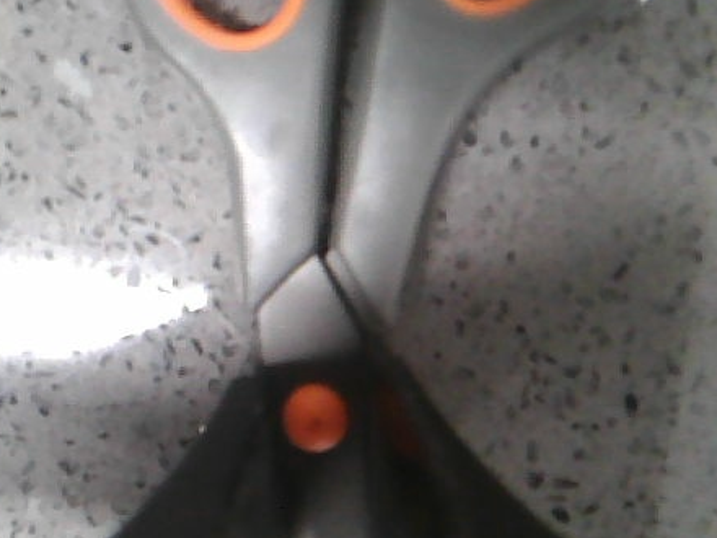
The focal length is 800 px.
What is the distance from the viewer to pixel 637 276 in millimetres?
127

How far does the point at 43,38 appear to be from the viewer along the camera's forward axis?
0.117 metres

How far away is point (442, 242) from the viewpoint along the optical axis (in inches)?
4.91

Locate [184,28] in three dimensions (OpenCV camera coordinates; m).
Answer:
(-0.024, -0.033, 0.108)

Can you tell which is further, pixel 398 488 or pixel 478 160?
pixel 478 160

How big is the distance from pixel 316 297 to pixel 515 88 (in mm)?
43

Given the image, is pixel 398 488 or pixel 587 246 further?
pixel 587 246

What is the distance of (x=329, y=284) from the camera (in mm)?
116

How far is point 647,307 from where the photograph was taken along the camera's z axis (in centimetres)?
12.8

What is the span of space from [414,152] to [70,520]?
8.0 cm

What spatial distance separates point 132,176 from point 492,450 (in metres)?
0.071

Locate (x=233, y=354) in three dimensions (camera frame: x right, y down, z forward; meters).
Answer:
(-0.020, 0.013, 0.126)

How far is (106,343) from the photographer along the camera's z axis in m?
0.125

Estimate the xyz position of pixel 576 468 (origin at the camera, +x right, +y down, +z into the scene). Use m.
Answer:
(0.034, 0.031, 0.131)

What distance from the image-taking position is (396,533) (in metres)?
0.095

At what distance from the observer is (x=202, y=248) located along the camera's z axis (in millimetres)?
123

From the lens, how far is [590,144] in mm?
123

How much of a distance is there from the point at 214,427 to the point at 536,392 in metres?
0.055

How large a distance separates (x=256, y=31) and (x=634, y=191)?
0.062 metres
